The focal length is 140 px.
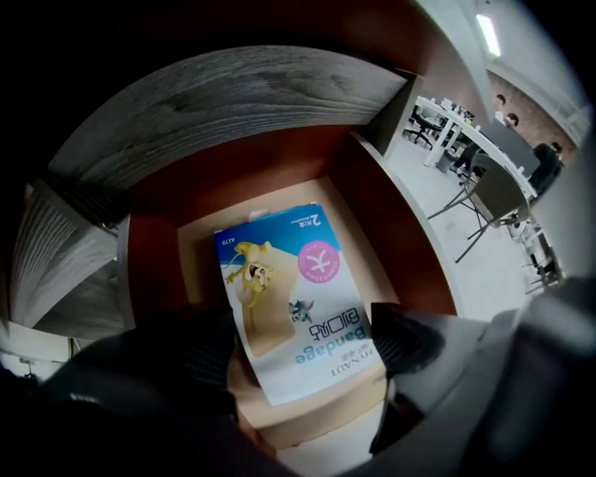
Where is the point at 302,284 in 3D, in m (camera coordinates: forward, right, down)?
(0.091, 0.002, 0.031)

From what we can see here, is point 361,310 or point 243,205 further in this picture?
point 243,205

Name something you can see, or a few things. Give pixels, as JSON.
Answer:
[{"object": "open desk drawer", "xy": [358, 243]}, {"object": "small blue-and-white bandage box", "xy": [290, 290]}]

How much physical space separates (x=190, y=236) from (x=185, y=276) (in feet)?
0.133

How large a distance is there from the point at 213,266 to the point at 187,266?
2.9 centimetres

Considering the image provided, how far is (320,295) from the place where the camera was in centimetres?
8.9

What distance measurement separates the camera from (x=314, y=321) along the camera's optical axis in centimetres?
8.4

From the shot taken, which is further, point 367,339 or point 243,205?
point 243,205

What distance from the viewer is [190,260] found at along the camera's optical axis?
11.6 cm

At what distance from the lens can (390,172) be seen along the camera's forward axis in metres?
0.099

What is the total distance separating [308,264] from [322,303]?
28mm

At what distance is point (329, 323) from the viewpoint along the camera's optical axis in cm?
8.4

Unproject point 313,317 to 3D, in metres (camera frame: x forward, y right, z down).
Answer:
(0.085, 0.009, 0.051)

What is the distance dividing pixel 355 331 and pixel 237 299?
8.7 centimetres

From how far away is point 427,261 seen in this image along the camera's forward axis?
0.086m

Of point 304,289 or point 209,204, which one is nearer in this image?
point 304,289

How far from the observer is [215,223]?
0.430 feet

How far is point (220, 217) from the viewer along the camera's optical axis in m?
0.134
